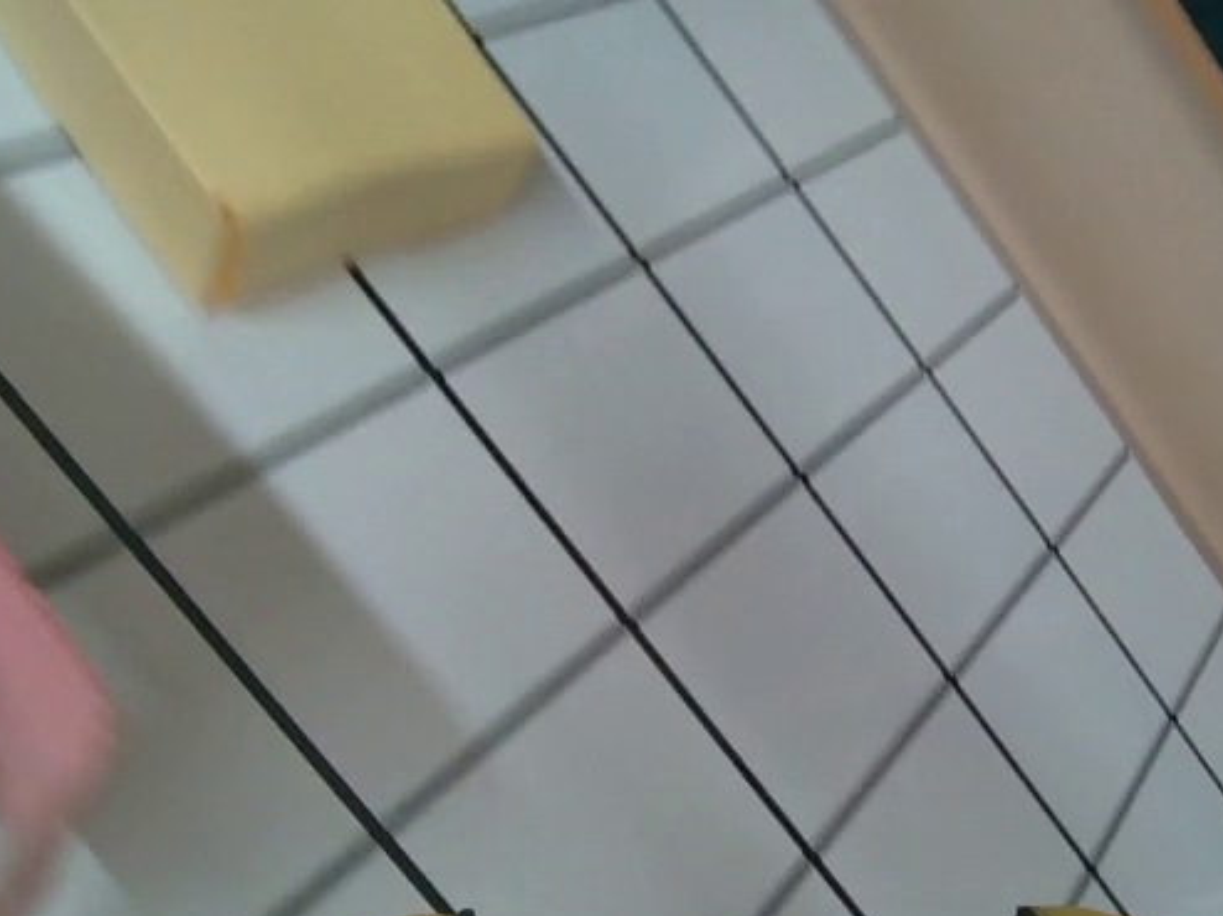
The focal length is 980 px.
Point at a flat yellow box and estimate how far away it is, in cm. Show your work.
Position in the image: (256, 125)
Endpoints: (80, 154), (538, 154)
Span in the image = 538 − 80 = 458 px
True span ≈ 12.5 cm
Depth = focal length × true span / span in the image = 980 × 12.5 / 458 = 26.7 cm
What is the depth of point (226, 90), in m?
0.25
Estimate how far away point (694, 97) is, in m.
0.40
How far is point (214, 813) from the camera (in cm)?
23.9
